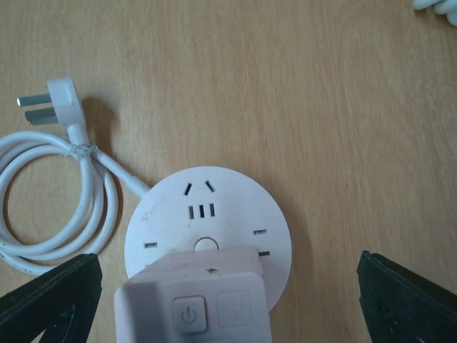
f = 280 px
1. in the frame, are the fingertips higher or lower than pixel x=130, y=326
Higher.
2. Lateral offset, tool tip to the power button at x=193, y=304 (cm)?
Left 1.3 centimetres.
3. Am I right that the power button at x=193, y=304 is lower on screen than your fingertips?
Yes.
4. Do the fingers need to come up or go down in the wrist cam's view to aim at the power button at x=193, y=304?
Down.
